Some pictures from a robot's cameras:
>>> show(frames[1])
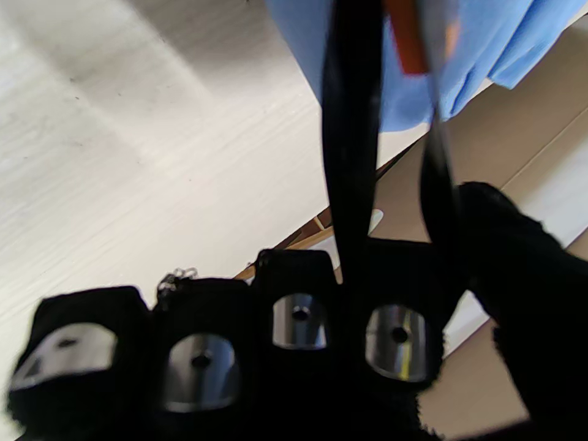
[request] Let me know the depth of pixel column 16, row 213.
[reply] 13.1 centimeters.
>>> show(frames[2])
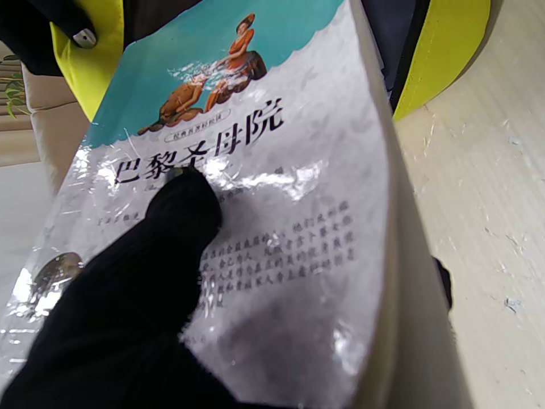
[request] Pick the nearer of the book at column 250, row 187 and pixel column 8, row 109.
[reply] The book at column 250, row 187, it seems.
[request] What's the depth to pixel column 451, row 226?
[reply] Close to 27.4 centimeters.
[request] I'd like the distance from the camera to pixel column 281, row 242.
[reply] Looks like 9.4 centimeters.
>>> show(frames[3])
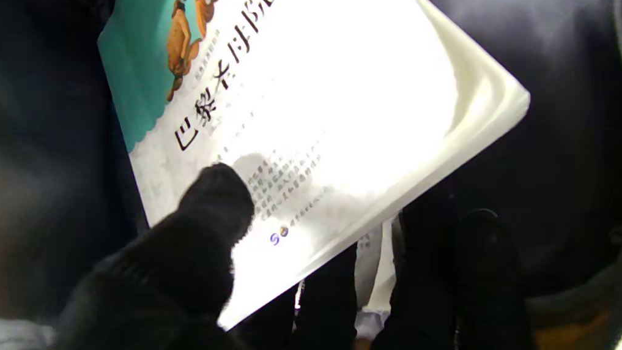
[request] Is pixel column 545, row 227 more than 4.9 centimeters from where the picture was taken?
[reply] yes
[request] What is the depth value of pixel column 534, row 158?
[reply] Around 11.9 centimeters.
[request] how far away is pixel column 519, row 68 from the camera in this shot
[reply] About 11.9 centimeters from the camera.
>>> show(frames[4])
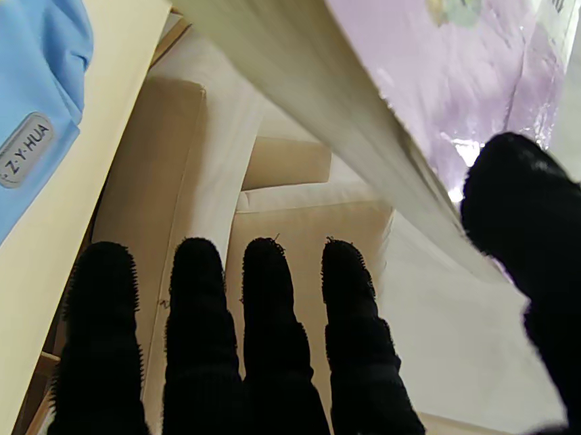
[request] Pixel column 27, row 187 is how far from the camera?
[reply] Maybe 26.2 centimeters.
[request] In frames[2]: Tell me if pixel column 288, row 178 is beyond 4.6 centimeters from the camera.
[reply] yes
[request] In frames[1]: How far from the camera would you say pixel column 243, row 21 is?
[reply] It's about 12.8 centimeters away.
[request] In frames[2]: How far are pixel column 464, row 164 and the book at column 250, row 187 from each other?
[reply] Looks like 20.6 centimeters.
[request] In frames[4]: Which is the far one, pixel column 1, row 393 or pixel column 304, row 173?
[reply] I think pixel column 304, row 173.
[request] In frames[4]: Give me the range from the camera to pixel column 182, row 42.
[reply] Maybe 62.8 centimeters.
